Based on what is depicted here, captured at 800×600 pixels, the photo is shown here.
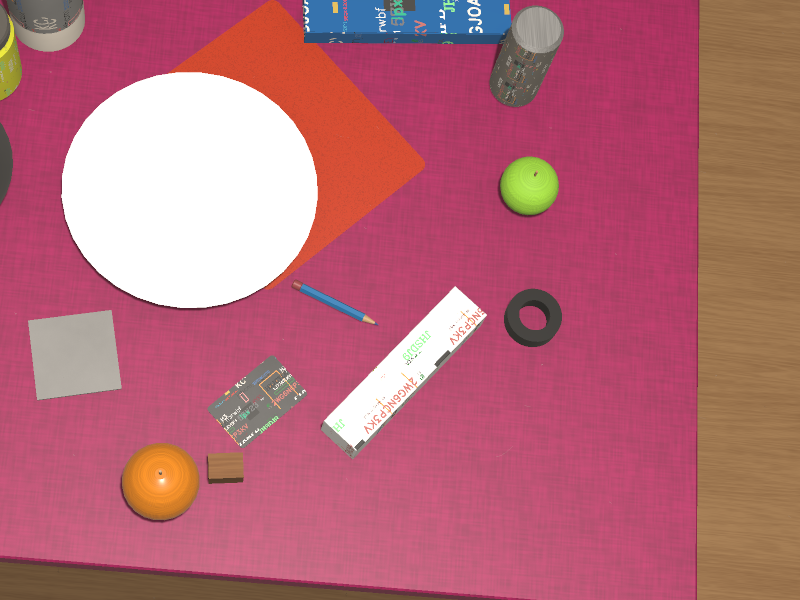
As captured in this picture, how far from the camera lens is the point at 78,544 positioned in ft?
5.097

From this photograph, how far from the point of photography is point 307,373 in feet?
5.362

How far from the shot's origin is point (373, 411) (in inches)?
62.64

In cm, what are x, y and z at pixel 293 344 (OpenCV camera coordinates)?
(-10.6, 4.4, 164.2)

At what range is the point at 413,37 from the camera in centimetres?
175.1

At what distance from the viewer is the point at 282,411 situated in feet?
5.309

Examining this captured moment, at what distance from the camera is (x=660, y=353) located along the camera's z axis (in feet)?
5.539

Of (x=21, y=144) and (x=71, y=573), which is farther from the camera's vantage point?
(x=71, y=573)

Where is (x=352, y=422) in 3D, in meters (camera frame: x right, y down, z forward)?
(-0.046, 0.118, 1.585)

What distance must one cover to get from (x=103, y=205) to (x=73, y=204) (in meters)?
0.031

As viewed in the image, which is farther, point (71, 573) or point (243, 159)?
point (71, 573)

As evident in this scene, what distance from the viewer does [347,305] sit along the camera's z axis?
1.655m

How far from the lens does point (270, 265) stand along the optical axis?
5.403 feet

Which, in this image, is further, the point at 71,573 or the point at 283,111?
the point at 71,573

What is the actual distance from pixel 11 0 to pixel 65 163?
16.9 cm

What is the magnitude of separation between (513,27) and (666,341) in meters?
0.358

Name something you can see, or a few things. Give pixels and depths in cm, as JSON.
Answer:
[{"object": "can", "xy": [526, 55], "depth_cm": 164.2}, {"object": "plate", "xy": [189, 190], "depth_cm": 167.5}]

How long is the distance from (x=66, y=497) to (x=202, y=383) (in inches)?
6.72
